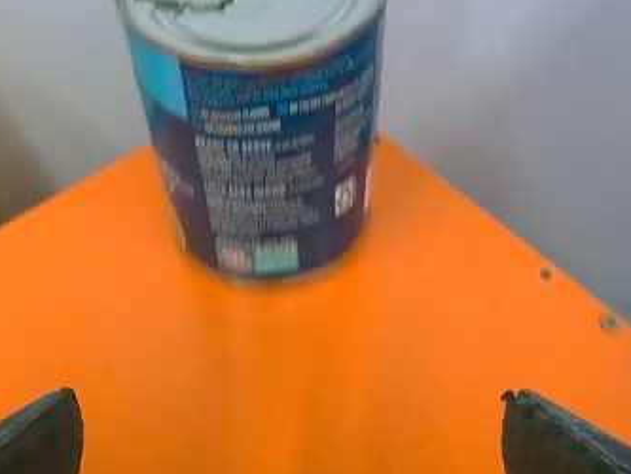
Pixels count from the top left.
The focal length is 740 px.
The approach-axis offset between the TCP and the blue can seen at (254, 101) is 4.3 inches.
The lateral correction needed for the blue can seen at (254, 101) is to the left.
